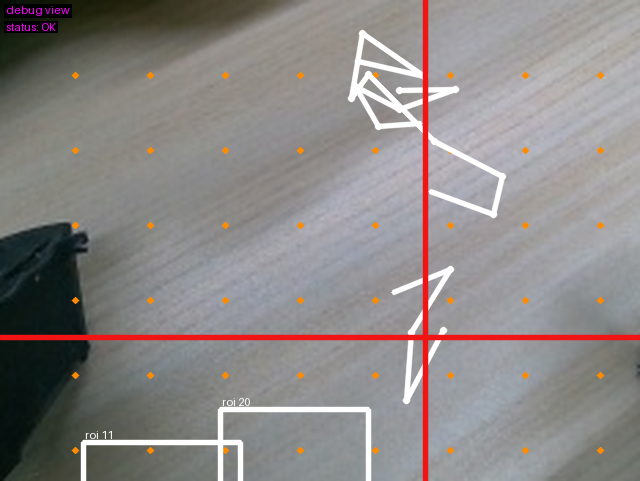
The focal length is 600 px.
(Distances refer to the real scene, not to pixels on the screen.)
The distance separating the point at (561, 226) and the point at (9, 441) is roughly 4 inches.
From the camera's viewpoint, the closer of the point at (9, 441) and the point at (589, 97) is the point at (9, 441).
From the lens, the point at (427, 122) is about 5 inches away.
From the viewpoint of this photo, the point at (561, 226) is 4 inches away.
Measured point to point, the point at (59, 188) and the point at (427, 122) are 3 inches apart.
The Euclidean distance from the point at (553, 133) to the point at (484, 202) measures 1 inch.
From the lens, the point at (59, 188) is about 4 inches away.
